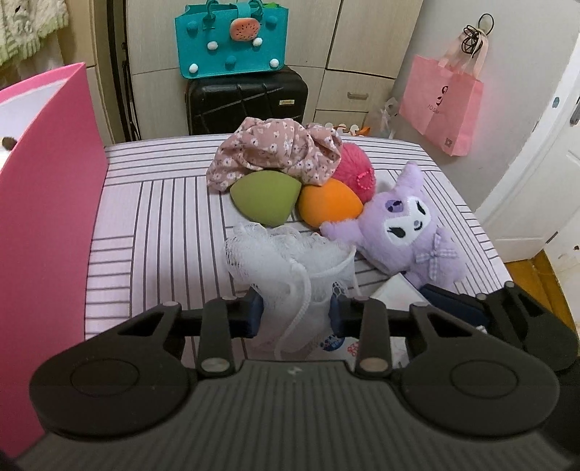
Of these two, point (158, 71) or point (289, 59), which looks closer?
point (158, 71)

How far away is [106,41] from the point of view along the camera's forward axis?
25.57 inches

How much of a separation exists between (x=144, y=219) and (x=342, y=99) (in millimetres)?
1019

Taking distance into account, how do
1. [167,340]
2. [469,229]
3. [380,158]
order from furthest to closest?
[380,158], [469,229], [167,340]

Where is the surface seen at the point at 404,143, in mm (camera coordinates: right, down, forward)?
(153, -109, 336)

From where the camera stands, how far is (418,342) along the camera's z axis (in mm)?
70

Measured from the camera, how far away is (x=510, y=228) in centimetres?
82.9

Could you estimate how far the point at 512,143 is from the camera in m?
0.531

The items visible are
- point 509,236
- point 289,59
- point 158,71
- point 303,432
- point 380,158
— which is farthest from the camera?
point 509,236

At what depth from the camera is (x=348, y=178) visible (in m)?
0.210

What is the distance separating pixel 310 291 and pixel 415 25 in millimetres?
1173

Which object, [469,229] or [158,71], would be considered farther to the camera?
[158,71]

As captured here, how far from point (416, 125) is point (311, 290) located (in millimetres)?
896

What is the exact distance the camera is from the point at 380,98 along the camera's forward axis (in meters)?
1.045

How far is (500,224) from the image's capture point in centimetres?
79.1

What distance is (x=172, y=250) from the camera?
177 millimetres

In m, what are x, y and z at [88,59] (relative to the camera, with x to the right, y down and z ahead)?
(-0.735, -0.593, 0.625)

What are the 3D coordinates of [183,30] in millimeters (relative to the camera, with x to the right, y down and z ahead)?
(-266, -472, 496)

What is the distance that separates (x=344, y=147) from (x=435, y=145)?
30.95 inches

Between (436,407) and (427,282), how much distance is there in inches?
5.94

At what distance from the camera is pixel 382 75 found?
3.123ft

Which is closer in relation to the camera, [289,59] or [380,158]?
[380,158]

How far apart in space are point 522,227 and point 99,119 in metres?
1.828
